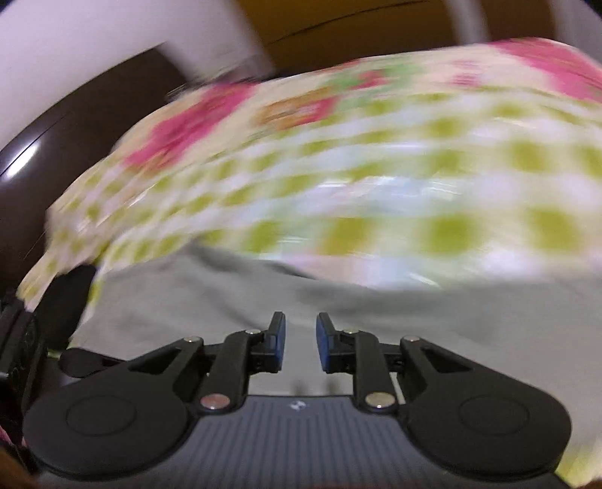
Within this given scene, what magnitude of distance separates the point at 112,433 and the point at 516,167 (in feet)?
1.223

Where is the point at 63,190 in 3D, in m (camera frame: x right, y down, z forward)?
(-0.944, -0.252, 0.825)

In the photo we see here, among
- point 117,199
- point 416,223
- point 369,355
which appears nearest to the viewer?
point 369,355

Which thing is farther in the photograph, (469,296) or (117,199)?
(117,199)

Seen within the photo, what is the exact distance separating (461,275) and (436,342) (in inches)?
2.64

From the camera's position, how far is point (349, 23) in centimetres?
159.7

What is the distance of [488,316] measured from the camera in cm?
16.3

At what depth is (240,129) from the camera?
0.847 meters

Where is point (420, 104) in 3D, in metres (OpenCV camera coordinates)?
(0.223, -0.265, 0.419)

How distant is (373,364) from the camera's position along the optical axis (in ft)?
0.238

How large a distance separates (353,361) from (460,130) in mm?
392

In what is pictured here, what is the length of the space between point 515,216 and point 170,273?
428 millimetres

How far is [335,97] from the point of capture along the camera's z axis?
2.069ft

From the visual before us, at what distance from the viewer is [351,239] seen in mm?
294

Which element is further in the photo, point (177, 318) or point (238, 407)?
point (177, 318)

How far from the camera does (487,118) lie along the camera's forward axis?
30.8 cm

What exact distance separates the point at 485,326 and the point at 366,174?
9.49 inches

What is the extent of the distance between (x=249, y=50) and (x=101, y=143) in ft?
5.483

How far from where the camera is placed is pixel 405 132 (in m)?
0.390

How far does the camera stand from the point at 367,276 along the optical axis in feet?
0.840

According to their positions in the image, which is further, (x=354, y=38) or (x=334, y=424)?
(x=354, y=38)

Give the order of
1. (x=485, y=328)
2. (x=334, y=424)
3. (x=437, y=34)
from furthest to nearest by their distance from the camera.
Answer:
(x=437, y=34) → (x=485, y=328) → (x=334, y=424)

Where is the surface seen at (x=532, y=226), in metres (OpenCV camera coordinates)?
(0.221, -0.024, 0.193)
